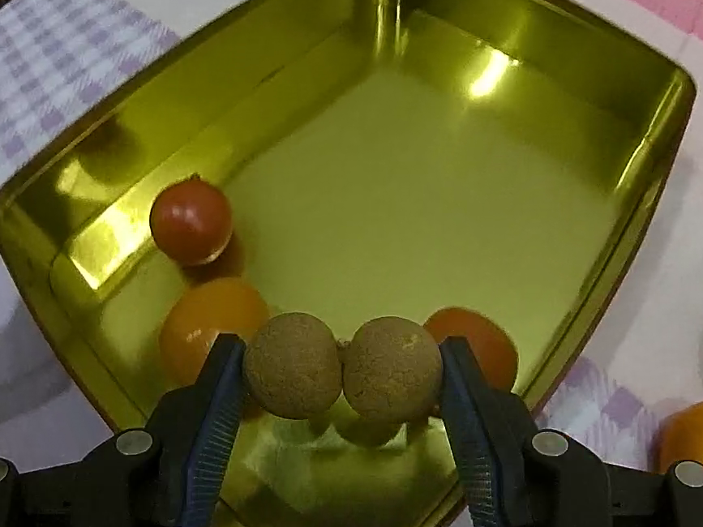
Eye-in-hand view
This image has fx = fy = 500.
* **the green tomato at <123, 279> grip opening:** Not in view
